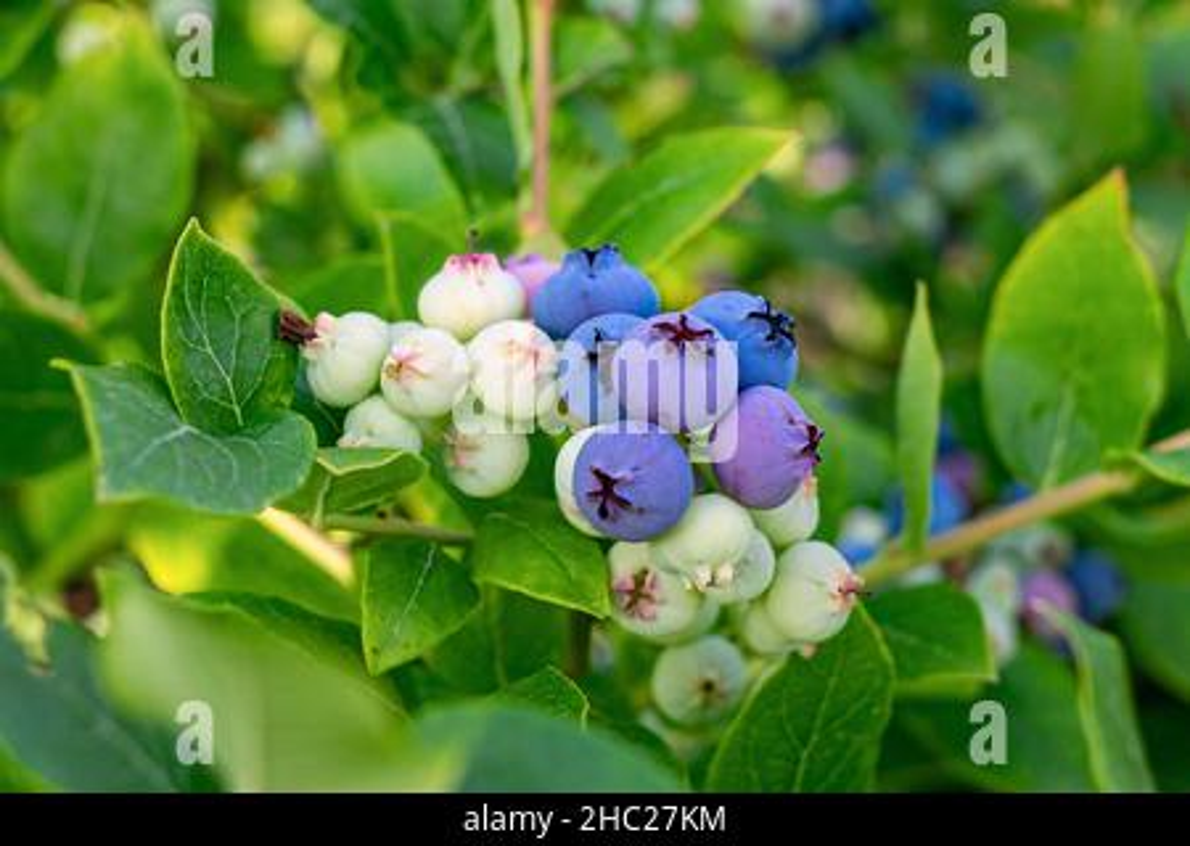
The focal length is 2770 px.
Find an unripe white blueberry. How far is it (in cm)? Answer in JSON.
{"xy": [469, 294], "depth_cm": 32.9}
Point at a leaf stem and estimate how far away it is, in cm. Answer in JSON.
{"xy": [395, 527], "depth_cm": 32.6}
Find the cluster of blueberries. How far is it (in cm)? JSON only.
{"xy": [614, 442], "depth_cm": 30.9}
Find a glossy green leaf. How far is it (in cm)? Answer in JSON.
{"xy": [252, 696], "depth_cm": 26.2}
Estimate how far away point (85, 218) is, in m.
0.430
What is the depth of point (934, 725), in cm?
41.3
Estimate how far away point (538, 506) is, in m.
0.332
